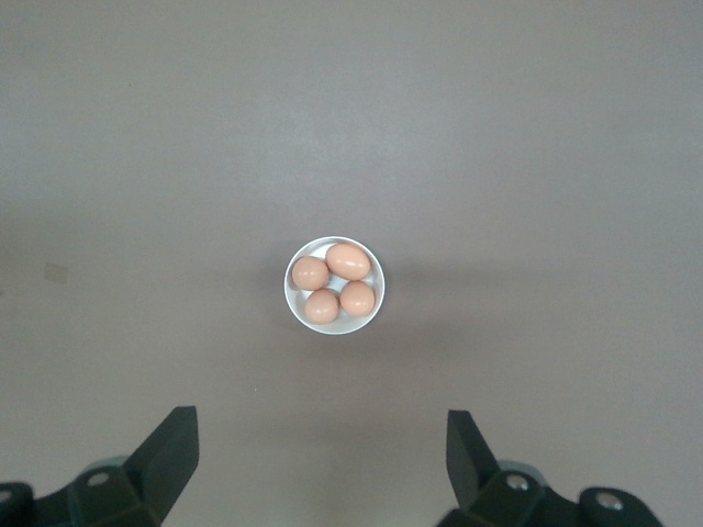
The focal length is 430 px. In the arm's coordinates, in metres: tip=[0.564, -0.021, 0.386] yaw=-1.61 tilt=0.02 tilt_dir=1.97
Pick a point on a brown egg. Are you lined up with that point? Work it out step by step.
Brown egg: at (347, 260)
Going straight down, the gripper lands at: (348, 278)
Gap right in the picture ~ 0.000 m
Gap up in the picture ~ 0.022 m
Picture right, in the arm's axes = (cos(yaw), sin(yaw)) = (cos(-1.61), sin(-1.61)) = (-0.039, -0.999)
Picture up, in the arm's axes = (-sin(yaw), cos(yaw)) = (0.999, -0.039)
Move = gap right * picture right + gap up * picture up = 0.000 * (-0.039, -0.999) + 0.022 * (0.999, -0.039) = (0.022, -0.001) m
Target = tip + move = (0.564, -0.021) + (0.022, -0.001) = (0.586, -0.022) m
Distance to move = sqrt(0.022**2 + (-0.001)**2) = 0.022 m
Lined up (within 0.02 m)? 0.022 >= 0.02, so no
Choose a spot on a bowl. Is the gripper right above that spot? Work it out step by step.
Bowl: at (345, 323)
Going straight down, the gripper lands at: (348, 278)
Gap right in the picture ~ -0.004 m
Gap up in the picture ~ -0.055 m
Picture right, in the arm's axes = (cos(yaw), sin(yaw)) = (cos(-1.61), sin(-1.61)) = (-0.039, -0.999)
Picture up, in the arm's axes = (-sin(yaw), cos(yaw)) = (0.999, -0.039)
Move = gap right * picture right + gap up * picture up = -0.004 * (-0.039, -0.999) + (-0.055) * (0.999, -0.039) = (-0.055, 0.006) m
Target = tip + move = (0.564, -0.021) + (-0.055, 0.006) = (0.509, -0.015) m
Distance to move = sqrt((-0.055)**2 + 0.006**2) = 0.055 m
Lined up (within 0.02 m)? 0.055 >= 0.02, so no
